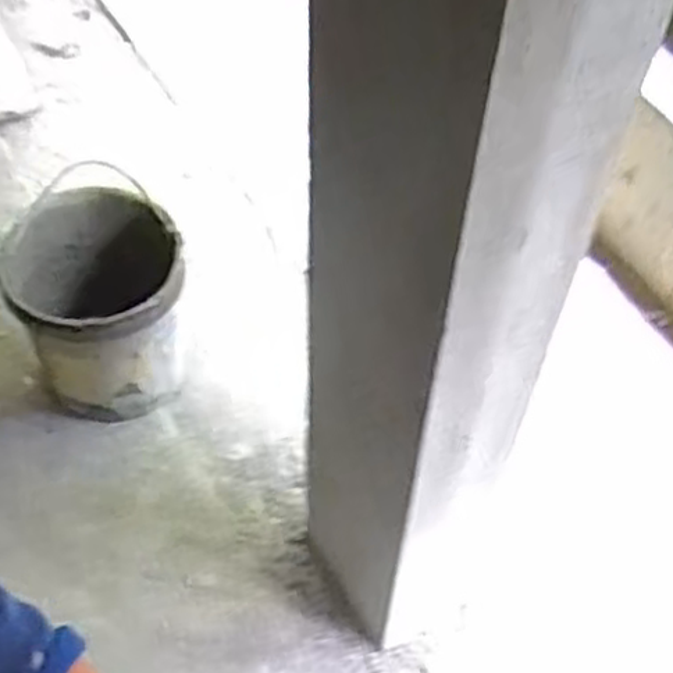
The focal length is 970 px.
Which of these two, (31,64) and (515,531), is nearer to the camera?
(515,531)

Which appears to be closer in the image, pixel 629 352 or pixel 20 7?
pixel 629 352

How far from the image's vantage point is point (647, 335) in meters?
2.000

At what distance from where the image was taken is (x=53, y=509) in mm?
1848

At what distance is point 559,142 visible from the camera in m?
0.752

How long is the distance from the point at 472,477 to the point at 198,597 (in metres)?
0.667

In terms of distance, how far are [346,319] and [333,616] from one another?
649 millimetres

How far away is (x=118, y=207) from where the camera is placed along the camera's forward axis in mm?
1767

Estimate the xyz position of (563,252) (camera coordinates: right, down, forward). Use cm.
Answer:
(20.7, -7.6, 88.7)

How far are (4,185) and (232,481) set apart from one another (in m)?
1.026

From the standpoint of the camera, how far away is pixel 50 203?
5.806ft

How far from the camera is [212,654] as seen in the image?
1579 millimetres

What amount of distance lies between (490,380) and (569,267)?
16.1 centimetres

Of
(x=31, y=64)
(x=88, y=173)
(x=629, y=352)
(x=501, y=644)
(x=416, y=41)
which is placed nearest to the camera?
(x=416, y=41)

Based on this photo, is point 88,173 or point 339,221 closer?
point 339,221

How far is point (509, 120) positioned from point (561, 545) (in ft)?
3.820

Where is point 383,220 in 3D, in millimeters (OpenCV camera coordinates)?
(52, -127, 1093)

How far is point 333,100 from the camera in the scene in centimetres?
99.5

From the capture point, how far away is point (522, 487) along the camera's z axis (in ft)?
5.690

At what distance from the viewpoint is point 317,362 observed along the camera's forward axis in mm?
1244

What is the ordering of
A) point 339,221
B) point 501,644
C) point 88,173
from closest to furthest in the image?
point 339,221
point 501,644
point 88,173

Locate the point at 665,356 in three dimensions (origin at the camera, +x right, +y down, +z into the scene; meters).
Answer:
(0.677, 0.042, 1.980)

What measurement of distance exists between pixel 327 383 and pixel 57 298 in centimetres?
82.1
